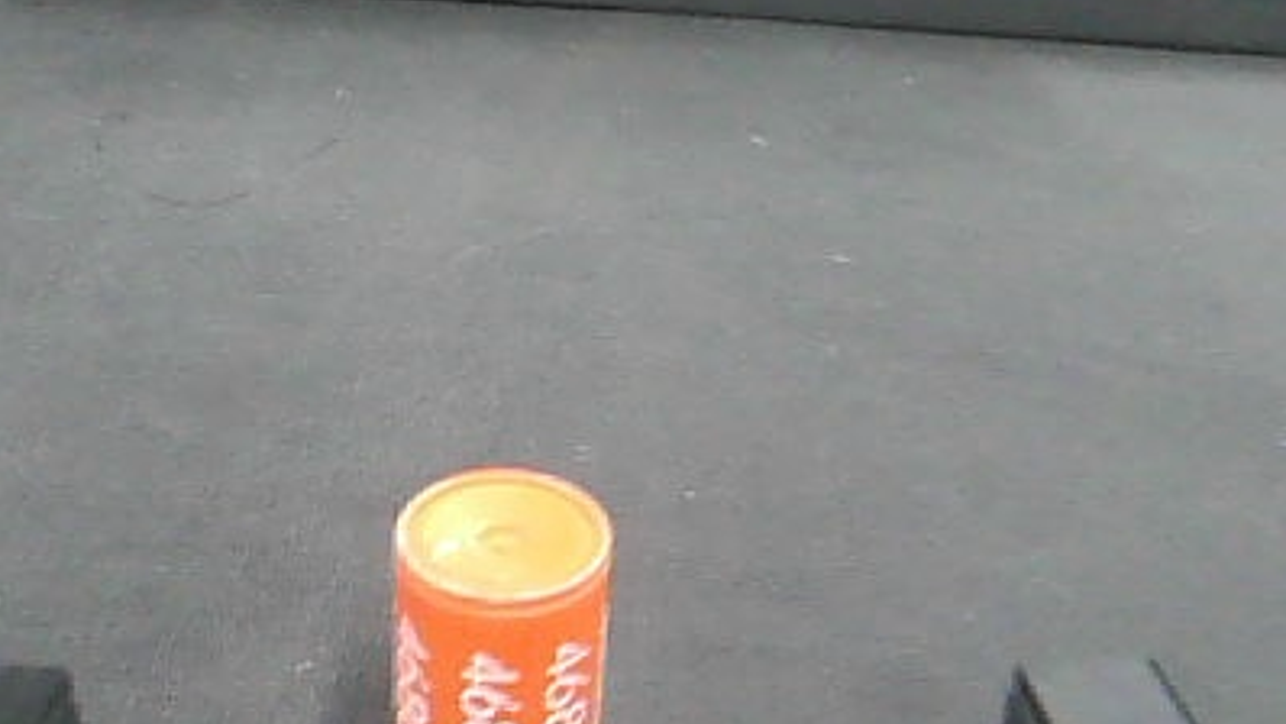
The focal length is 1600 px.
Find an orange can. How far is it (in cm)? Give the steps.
Location: (505, 551)
Edge pixels: (395, 677), (602, 677)
Size in pixels = 602 − 395 = 207 px
Physical size ≈ 4.3 cm
Depth = focal length × physical size ÷ size in pixels = 1600 × 4.3 ÷ 207 = 33.2 cm
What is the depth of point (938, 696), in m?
0.417
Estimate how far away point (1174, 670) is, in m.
0.443
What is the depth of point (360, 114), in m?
0.730
